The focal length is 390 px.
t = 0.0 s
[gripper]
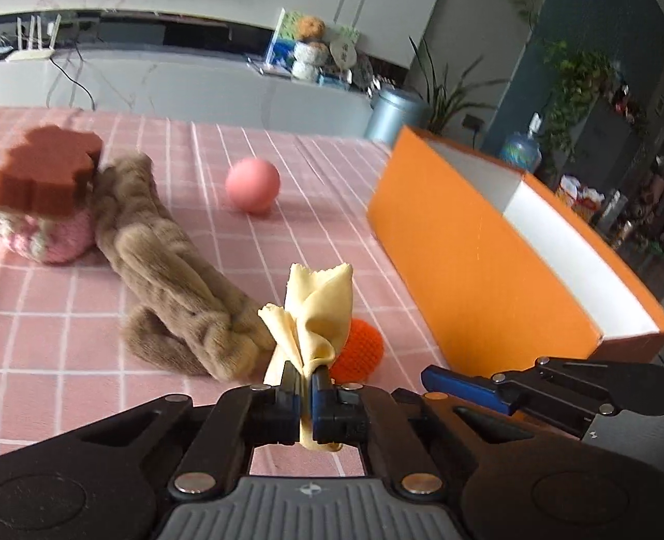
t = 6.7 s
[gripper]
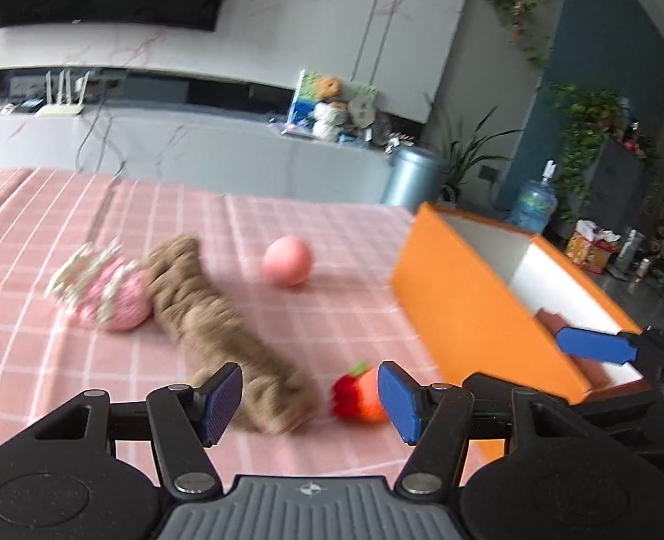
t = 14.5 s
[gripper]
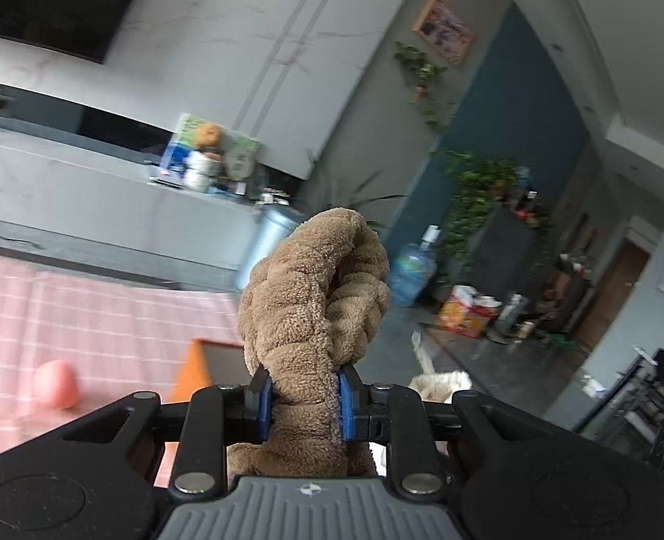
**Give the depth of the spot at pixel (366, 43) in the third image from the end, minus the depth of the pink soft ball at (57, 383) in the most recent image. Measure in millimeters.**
1321

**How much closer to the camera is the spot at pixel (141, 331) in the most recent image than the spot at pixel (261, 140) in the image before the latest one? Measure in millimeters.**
974

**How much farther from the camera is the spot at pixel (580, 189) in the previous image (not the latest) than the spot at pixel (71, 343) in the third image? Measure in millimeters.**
1770

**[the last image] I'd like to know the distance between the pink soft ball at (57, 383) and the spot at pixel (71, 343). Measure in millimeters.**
114

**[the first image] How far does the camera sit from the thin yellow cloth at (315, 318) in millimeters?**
135

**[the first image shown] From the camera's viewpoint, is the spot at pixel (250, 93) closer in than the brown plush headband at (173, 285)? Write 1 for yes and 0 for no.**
0

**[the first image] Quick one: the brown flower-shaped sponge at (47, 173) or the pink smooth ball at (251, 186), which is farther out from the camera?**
pink smooth ball

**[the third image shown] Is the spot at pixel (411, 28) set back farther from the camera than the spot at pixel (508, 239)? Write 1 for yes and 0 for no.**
0

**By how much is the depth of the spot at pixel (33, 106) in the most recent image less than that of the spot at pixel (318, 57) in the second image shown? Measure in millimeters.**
446

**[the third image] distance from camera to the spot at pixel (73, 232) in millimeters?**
1263

